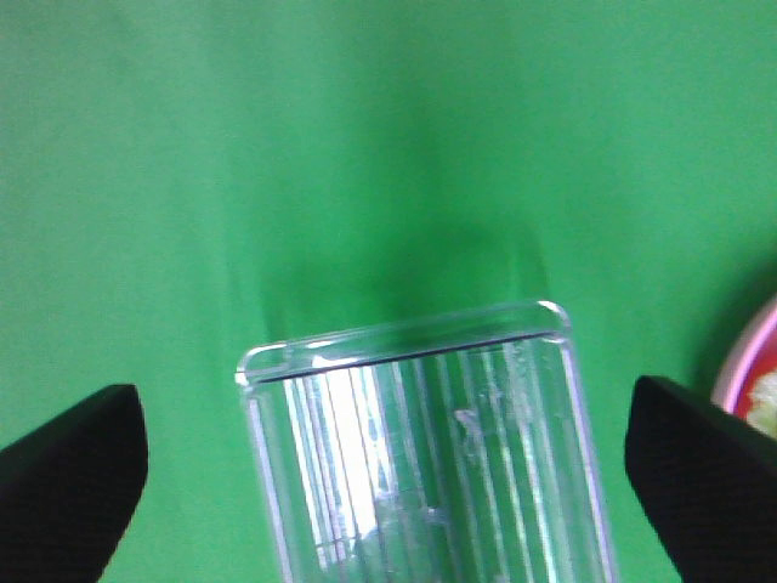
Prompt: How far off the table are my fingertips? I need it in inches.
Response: roughly 6.6 inches

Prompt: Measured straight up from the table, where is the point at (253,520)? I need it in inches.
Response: roughly 0.0 inches

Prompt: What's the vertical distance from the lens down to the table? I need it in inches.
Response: roughly 11.3 inches

